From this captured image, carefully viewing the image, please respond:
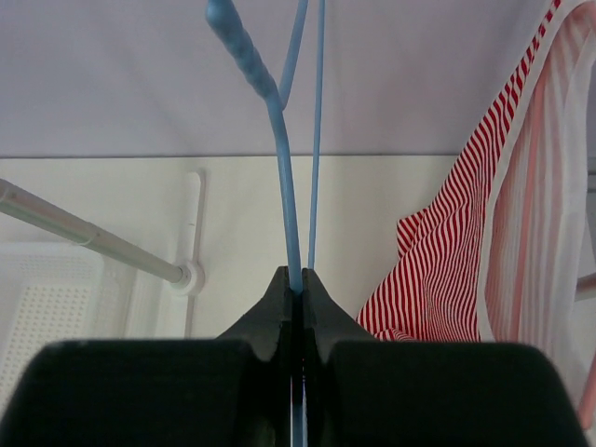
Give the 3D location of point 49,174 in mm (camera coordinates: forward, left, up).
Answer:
(694, 485, 102)

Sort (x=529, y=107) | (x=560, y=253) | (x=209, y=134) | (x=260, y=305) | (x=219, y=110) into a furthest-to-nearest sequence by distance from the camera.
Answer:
(x=209, y=134)
(x=219, y=110)
(x=529, y=107)
(x=560, y=253)
(x=260, y=305)

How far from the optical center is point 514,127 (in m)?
0.267

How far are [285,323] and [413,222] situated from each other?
476 millimetres

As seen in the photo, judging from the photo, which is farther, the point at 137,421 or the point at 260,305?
the point at 260,305

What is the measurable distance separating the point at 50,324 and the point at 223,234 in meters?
0.316

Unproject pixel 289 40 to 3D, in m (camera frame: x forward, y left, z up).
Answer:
(0.387, 0.013, 0.200)

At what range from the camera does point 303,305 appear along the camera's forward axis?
0.338 feet

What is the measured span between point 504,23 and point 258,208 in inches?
16.02

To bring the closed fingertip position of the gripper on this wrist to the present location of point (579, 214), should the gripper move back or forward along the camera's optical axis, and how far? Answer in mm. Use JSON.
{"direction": "forward", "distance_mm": 51}

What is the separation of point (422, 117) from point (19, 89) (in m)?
0.562

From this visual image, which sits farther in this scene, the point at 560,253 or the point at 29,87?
the point at 29,87

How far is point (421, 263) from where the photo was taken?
1.370 feet

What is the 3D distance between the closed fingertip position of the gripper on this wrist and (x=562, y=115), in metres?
0.201

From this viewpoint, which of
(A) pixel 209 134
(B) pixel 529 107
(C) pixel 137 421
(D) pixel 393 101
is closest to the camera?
(C) pixel 137 421

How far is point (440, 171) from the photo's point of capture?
1.908 ft

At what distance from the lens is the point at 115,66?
17.43 inches

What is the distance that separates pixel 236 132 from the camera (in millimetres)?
571

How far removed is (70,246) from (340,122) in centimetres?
42.7

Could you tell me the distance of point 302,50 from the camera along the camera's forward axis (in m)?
0.399

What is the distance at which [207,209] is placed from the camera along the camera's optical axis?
62.0 centimetres

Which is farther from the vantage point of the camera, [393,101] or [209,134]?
[209,134]

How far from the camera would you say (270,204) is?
0.606m

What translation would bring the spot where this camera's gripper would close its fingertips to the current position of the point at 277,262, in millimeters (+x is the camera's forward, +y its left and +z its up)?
(423, 37, -35)

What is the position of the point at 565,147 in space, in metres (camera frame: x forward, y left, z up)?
(0.215, -0.157, 0.048)

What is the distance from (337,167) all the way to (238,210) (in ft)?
0.592

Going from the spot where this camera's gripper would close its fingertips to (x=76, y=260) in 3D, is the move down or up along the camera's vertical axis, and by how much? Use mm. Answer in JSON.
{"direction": "down", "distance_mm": 29}
